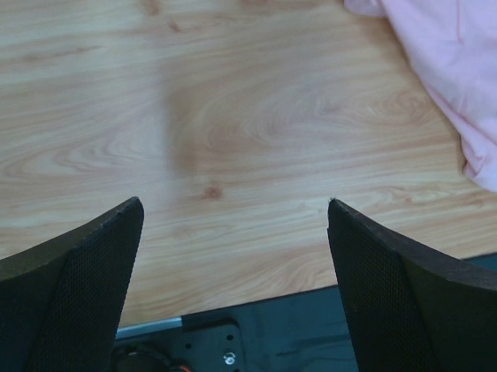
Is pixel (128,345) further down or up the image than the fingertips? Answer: Pixel (128,345) is further down in the image.
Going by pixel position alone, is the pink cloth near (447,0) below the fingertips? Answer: No.
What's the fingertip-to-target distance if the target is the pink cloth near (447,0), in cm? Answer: Close to 27.0 centimeters.
